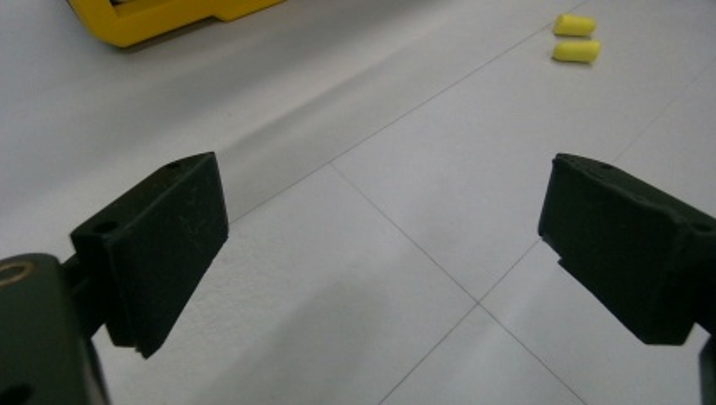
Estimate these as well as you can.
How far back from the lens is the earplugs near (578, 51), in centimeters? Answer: 22.5 centimeters
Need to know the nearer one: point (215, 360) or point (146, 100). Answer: point (215, 360)
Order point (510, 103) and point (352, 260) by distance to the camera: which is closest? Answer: point (352, 260)
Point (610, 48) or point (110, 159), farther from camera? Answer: point (610, 48)
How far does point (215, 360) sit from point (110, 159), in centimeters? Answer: 11.6 centimeters
